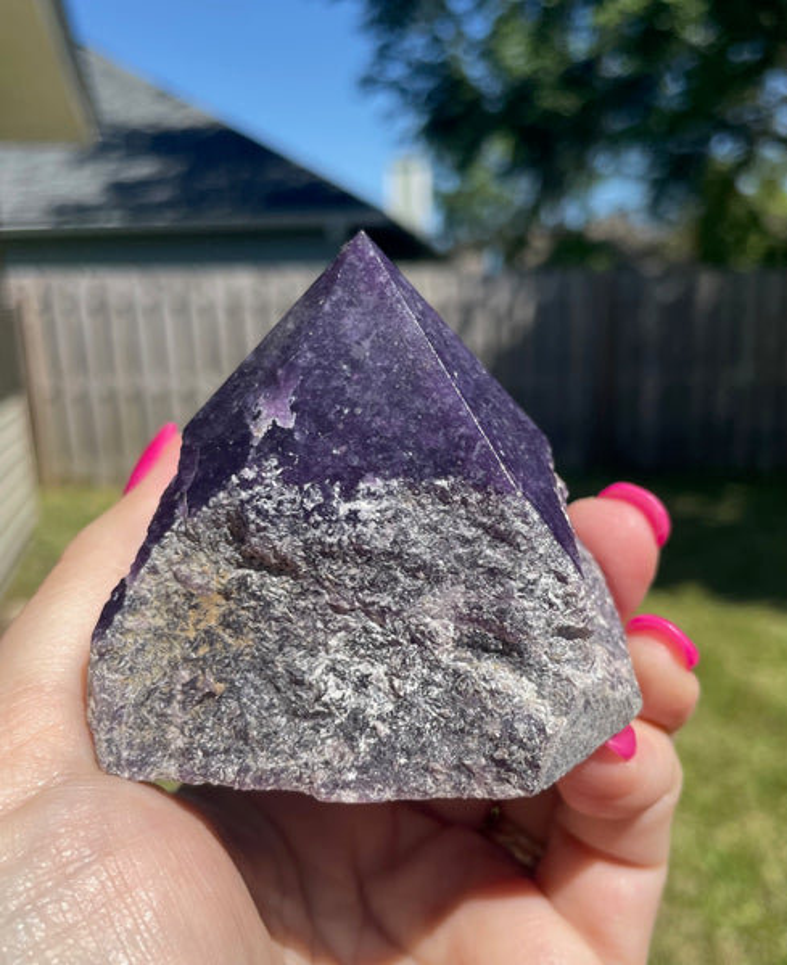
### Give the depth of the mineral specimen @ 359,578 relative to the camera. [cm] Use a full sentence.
The mineral specimen @ 359,578 sits 18.0 cm from the camera.

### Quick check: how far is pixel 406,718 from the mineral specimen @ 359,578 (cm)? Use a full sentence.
The distance separating pixel 406,718 and the mineral specimen @ 359,578 is roughly 2.2 cm.

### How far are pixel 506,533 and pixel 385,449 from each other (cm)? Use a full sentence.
The direct distance between pixel 506,533 and pixel 385,449 works out to 2.2 cm.

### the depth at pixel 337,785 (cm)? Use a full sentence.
Pixel 337,785 appears at a camera distance of 17.7 cm.

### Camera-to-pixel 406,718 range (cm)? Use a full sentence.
The picture puts pixel 406,718 at a depth of 17.9 cm.

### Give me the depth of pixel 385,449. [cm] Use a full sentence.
The camera is separated from pixel 385,449 by 18.0 cm.

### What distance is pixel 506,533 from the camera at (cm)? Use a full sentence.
In this image, the depth of pixel 506,533 is roughly 18.0 cm.

